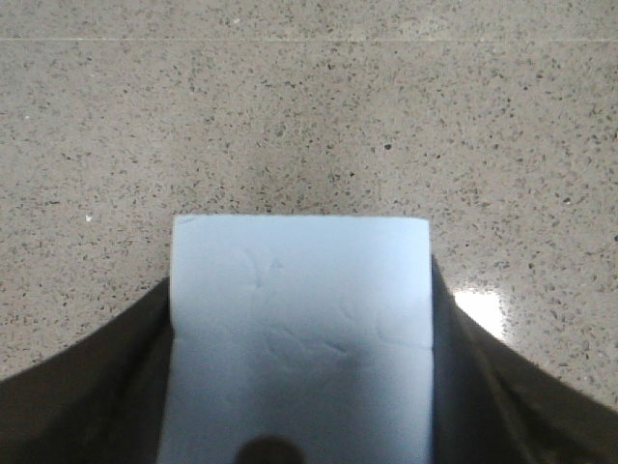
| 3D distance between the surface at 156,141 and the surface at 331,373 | 19.9cm. |
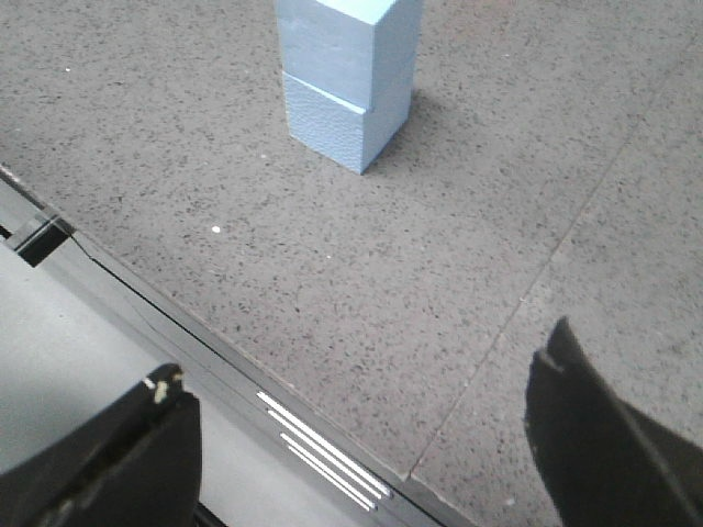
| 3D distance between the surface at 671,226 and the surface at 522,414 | 16.2cm. |
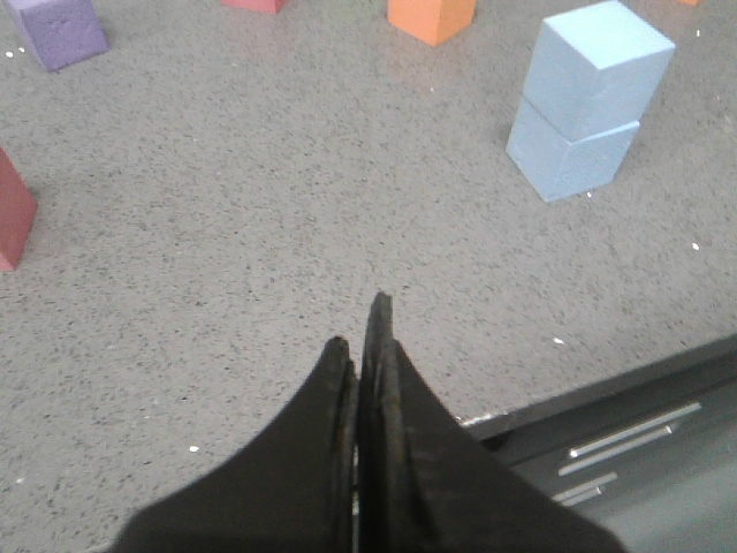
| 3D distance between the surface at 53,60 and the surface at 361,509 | 54.0cm. |
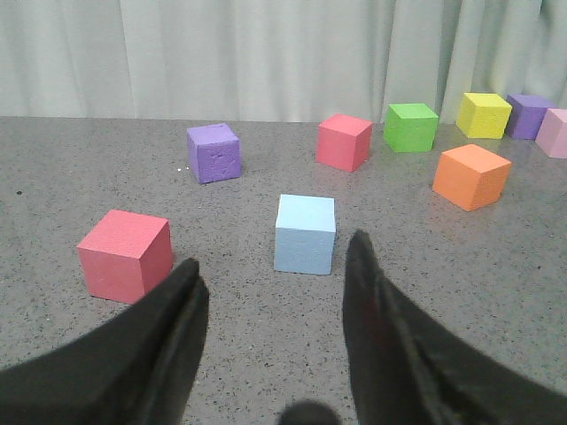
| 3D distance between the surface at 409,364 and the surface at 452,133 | 75.0cm. |
